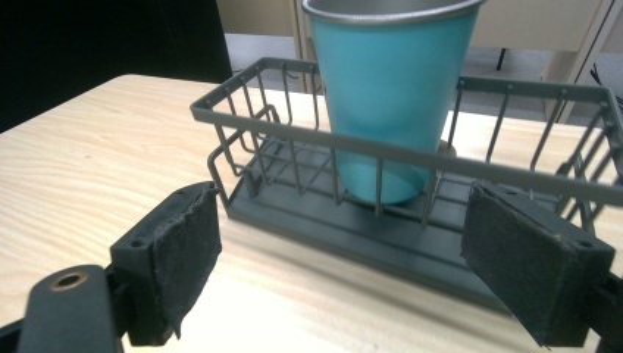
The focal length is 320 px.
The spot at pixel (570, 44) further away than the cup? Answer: Yes
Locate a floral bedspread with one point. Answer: This image doesn't seem to have a floral bedspread in it.
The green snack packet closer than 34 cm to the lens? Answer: I can't tell, because I don't see any green snack packet.
